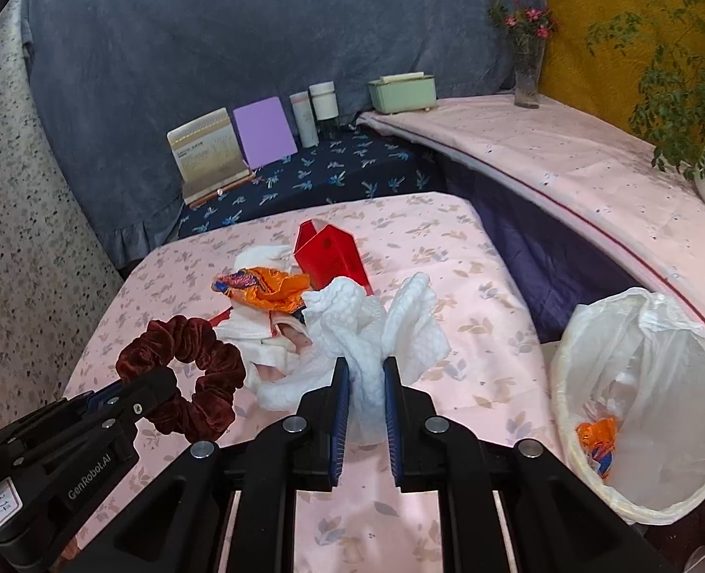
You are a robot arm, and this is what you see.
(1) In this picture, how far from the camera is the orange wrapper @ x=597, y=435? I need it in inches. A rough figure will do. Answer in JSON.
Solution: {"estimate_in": 13}
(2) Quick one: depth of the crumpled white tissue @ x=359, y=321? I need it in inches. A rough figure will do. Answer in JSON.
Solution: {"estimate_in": 6}
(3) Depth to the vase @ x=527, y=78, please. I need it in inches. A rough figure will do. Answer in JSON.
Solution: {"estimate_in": 30}
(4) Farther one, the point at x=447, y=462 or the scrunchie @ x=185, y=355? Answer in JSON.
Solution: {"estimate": "scrunchie @ x=185, y=355"}
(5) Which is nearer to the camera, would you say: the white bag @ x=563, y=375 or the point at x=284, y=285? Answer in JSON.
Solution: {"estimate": "white bag @ x=563, y=375"}
